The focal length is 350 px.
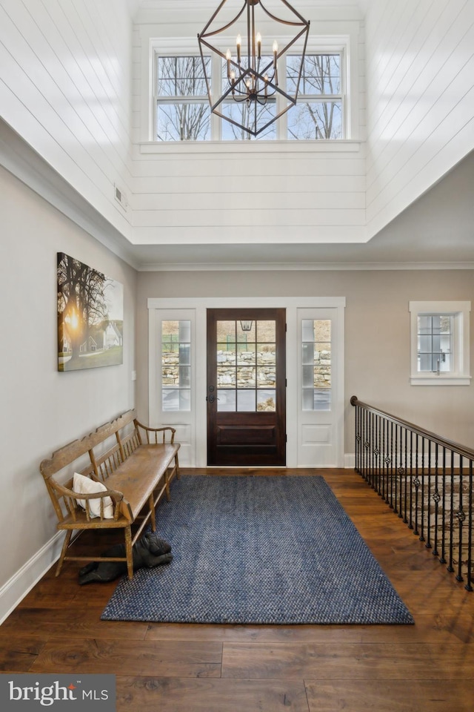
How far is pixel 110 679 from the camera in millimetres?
1579

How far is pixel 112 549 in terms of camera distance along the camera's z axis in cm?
245

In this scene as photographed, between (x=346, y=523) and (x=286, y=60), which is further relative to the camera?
(x=286, y=60)

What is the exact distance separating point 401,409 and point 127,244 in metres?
3.86

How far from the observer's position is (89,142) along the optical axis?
105 inches

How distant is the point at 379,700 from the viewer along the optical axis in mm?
1543

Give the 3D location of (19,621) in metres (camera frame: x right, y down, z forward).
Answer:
(-1.22, 1.49, 1.97)

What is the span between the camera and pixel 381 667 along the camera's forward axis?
5.54 ft

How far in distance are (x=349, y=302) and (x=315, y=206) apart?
1.38 m

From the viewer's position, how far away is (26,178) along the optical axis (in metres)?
2.13

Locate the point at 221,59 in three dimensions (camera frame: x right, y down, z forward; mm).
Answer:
(-170, -3314, 3934)

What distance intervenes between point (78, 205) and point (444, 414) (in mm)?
4678

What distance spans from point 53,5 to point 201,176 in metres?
1.72

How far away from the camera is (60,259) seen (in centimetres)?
257

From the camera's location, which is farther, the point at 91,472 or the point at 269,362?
the point at 269,362

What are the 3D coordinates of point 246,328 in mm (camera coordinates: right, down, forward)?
(130, -351, 4562)

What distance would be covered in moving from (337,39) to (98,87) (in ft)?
8.93

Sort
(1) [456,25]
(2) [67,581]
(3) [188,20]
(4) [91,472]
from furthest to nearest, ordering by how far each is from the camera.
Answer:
(3) [188,20]
(4) [91,472]
(2) [67,581]
(1) [456,25]

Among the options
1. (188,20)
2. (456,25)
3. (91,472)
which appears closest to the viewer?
(456,25)

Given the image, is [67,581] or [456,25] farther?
[67,581]

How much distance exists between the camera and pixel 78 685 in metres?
1.57

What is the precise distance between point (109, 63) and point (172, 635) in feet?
14.0

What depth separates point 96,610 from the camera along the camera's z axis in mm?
2061
